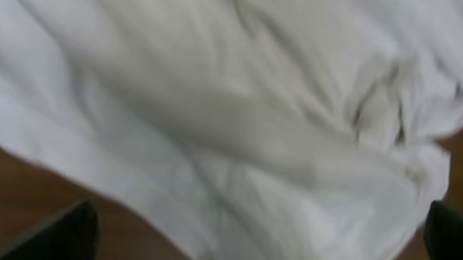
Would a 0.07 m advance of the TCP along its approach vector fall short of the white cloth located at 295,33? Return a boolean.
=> true
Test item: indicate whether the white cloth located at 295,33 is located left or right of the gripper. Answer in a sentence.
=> Compared with the jaws, the white cloth located at 295,33 is off to the right.
